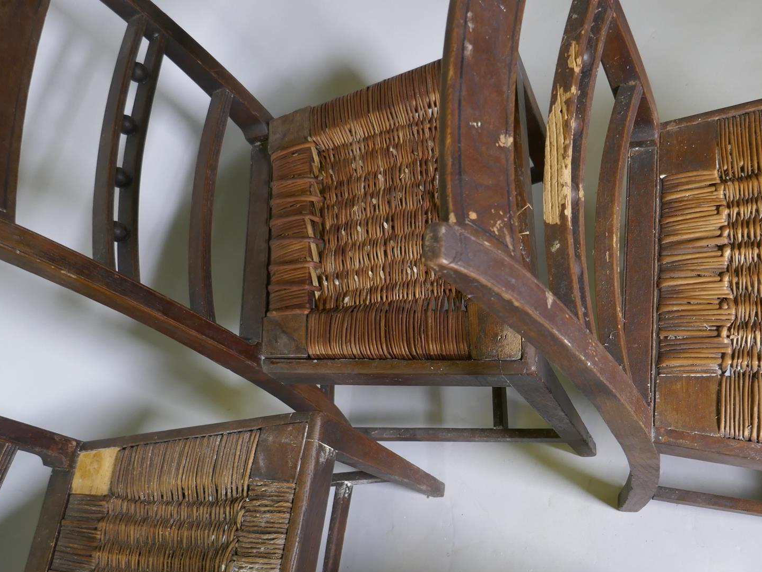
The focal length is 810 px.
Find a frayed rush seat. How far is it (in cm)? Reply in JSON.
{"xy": [364, 227], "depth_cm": 106.1}
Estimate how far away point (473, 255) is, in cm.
56.7
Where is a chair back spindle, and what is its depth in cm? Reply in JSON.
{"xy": [206, 204], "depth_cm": 110.7}
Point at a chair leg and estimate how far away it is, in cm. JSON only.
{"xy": [374, 457], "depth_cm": 110.8}
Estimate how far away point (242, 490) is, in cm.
98.0
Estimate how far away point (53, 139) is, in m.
1.288
